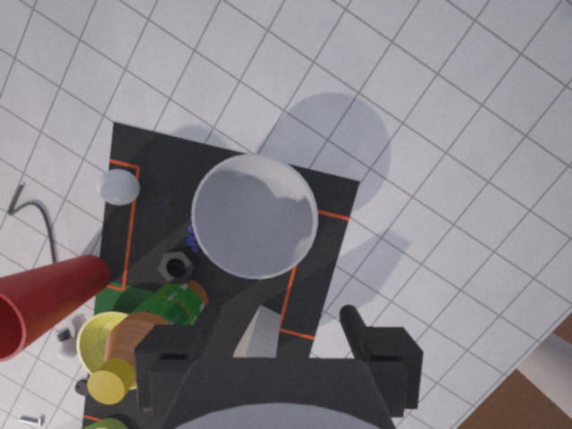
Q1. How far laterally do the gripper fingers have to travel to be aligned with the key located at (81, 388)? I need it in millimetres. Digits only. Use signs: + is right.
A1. -283

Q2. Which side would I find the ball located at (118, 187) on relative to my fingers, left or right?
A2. left

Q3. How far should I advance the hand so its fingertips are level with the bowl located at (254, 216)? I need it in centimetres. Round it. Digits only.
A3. 15

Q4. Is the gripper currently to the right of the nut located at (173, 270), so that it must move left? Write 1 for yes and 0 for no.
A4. 1

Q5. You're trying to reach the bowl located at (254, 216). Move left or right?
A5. left

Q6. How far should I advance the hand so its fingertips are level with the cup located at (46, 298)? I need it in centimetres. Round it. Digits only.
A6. 9

